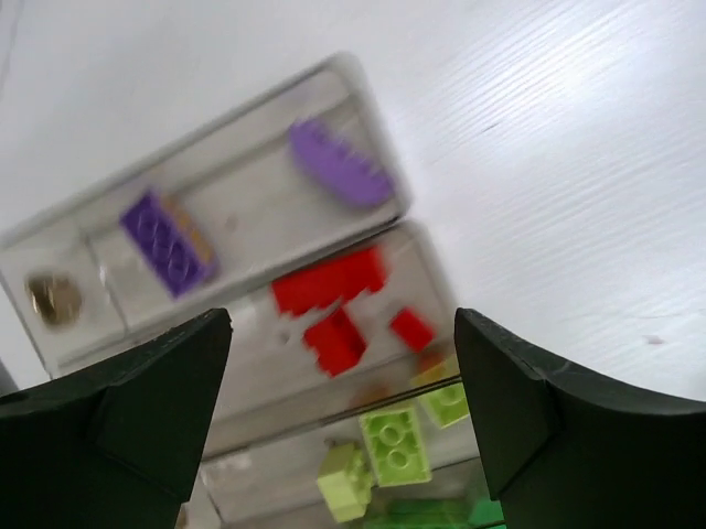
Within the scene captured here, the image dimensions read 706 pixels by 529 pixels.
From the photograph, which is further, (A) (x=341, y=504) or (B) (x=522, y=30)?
(A) (x=341, y=504)

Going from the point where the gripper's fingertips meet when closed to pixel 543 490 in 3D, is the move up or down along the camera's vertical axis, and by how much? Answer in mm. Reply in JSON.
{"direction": "down", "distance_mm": 25}

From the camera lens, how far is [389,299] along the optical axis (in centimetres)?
26.7

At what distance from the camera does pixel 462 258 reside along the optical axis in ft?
0.83

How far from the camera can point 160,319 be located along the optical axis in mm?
303

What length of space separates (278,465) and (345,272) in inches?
6.35

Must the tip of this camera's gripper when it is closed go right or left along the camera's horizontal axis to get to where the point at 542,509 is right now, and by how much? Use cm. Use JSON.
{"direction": "right", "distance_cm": 4.1}

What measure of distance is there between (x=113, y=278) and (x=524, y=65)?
0.30 meters

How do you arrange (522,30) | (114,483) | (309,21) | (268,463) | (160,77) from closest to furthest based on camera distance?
(114,483), (522,30), (309,21), (160,77), (268,463)

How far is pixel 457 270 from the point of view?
0.26 m

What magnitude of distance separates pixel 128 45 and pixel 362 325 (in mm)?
233

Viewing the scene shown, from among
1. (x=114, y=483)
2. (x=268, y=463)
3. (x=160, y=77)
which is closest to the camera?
(x=114, y=483)

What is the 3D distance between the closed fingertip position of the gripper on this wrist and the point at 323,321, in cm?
9.6

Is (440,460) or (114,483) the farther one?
(440,460)

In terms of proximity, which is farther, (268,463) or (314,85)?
(268,463)

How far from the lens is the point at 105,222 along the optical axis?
0.30 meters

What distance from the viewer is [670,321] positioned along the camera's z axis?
0.777 ft

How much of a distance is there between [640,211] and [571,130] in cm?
5.7

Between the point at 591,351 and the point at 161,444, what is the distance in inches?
9.25

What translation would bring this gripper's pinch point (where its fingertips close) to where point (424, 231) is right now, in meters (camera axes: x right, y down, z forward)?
(0.046, -0.039, 0.106)

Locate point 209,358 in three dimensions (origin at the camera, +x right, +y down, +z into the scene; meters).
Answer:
(-0.044, 0.027, 0.130)

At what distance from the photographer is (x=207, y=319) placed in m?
0.13

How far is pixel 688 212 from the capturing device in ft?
0.74

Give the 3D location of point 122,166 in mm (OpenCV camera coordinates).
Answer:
(-157, -70, 289)

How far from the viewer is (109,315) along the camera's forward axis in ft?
1.01

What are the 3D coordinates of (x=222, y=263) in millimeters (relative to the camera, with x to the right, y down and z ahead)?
(-89, -4, 286)

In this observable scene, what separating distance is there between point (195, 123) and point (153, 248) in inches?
3.28
